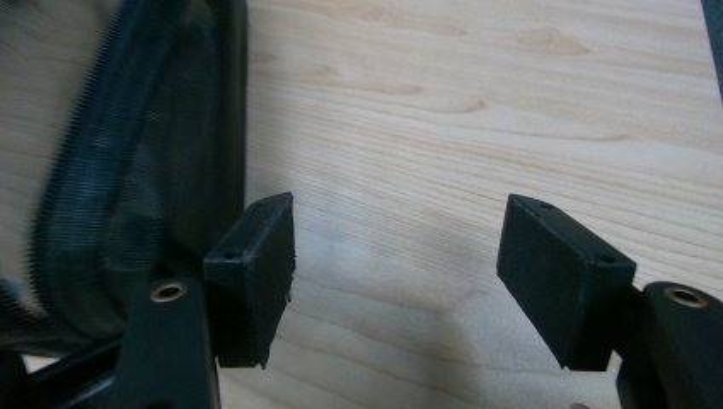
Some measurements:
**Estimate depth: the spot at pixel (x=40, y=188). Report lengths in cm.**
Approx. 16.0 cm

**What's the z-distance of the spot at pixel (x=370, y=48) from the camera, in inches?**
Approx. 8.3 in

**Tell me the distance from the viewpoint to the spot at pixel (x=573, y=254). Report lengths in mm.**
Approx. 71 mm

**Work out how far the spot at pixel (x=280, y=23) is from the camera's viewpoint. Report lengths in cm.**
Approx. 22.7 cm

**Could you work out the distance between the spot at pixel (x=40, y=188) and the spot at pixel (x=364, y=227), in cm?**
Approx. 14.2 cm

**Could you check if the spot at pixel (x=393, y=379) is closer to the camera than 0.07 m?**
No

